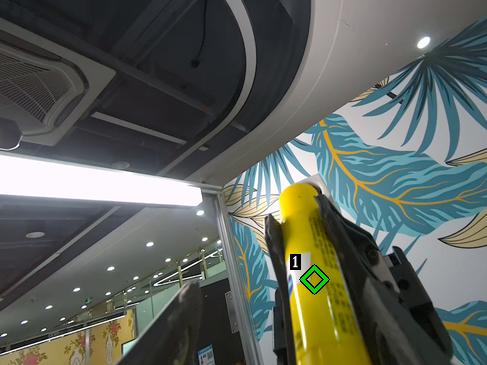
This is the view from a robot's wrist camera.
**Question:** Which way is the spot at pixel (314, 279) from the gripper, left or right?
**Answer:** right

